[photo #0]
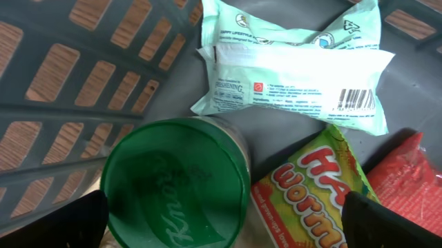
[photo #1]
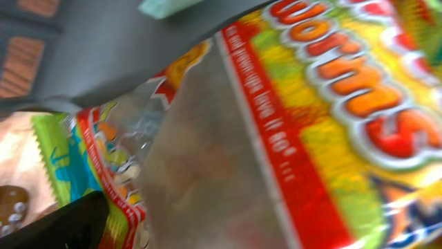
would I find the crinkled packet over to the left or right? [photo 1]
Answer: Left.
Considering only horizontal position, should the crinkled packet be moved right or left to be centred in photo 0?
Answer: Left.
